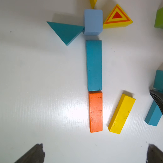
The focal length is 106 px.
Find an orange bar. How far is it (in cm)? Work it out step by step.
Position in the image: (96, 111)
Endpoints: (95, 91), (96, 131)
Size in pixels = sqrt((96 - 95)^2 + (131 - 91)^2) = 40 px
Physical size ≈ 9.1 cm
Depth = focal length * physical size / size in pixels = 106 * 9.1 / 40 = 24.1 cm
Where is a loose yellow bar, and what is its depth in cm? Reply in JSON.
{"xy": [122, 113], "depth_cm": 24.7}
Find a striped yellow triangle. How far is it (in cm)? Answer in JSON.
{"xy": [117, 17], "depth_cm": 17.7}
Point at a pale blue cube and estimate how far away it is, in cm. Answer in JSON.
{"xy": [93, 21], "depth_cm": 17.0}
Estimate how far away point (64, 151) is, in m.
0.26
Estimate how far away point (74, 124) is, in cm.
24.6
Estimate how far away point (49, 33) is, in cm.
18.8
